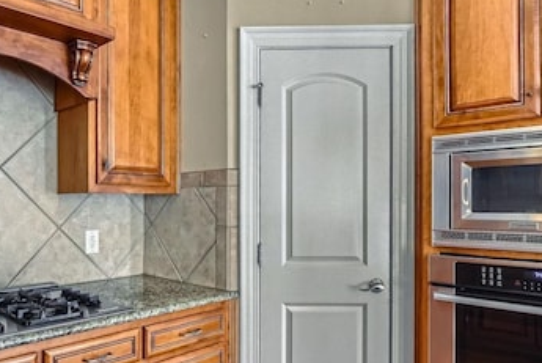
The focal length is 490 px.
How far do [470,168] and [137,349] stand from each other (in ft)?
5.12

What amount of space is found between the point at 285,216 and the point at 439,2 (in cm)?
114

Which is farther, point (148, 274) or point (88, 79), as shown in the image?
point (148, 274)

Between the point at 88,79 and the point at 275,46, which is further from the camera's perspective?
the point at 275,46

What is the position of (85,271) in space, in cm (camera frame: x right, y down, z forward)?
(-94, 45, 235)

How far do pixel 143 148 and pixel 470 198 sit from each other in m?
1.45

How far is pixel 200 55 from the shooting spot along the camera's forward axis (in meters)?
2.48

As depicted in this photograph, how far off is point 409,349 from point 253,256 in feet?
2.73

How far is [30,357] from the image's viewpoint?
141 centimetres

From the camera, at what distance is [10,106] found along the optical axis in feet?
6.75

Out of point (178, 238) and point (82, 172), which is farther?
point (178, 238)

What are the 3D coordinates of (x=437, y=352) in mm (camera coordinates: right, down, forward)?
(713, 760, 2275)

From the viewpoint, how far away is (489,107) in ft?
7.37

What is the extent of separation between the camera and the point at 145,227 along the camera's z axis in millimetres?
2637

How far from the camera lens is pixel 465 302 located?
2.21 metres

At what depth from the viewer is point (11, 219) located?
2.03 m

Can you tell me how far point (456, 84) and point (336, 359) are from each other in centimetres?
133

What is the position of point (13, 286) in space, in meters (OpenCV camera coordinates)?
(-1.15, 0.47, 2.01)

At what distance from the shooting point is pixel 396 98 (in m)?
2.43

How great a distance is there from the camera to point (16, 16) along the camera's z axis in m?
1.66

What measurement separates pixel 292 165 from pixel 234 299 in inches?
27.0
